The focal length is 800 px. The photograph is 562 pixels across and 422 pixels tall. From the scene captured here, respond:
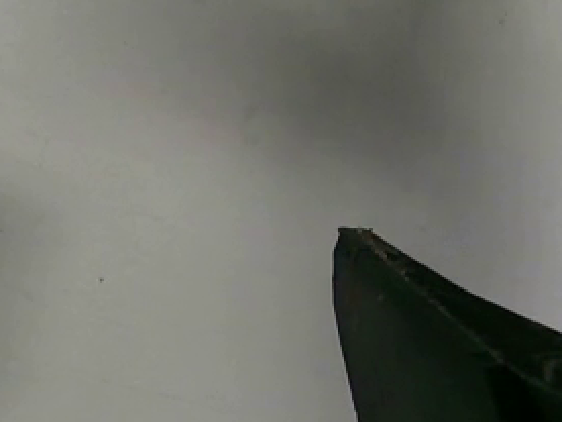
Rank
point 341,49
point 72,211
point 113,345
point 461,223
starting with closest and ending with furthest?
point 72,211 < point 113,345 < point 341,49 < point 461,223

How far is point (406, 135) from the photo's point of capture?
1.139 feet

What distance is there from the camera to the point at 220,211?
11.55 inches

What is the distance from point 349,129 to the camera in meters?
0.323

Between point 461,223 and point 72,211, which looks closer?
point 72,211

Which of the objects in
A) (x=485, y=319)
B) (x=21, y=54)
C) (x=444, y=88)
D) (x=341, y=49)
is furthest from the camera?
(x=444, y=88)

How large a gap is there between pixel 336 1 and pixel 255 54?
0.131ft

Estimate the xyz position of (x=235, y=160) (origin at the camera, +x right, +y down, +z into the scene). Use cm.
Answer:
(-1.7, -1.8, 28.9)

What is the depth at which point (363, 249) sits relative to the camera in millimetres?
135

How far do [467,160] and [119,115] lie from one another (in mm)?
188

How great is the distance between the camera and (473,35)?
354mm

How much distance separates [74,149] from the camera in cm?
24.4

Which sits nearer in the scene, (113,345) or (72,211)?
(72,211)

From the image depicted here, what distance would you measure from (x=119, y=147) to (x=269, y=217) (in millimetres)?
77

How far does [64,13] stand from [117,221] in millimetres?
73

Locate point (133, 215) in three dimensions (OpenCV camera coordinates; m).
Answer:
(-0.050, 0.001, 0.268)

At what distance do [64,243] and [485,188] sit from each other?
222 millimetres

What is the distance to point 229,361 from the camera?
32.4 centimetres

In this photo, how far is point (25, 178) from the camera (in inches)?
9.27

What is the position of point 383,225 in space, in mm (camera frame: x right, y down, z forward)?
(43, 6, 359)

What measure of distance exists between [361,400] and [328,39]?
187 millimetres

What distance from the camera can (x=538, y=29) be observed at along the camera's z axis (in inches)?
15.07

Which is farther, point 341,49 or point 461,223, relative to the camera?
point 461,223
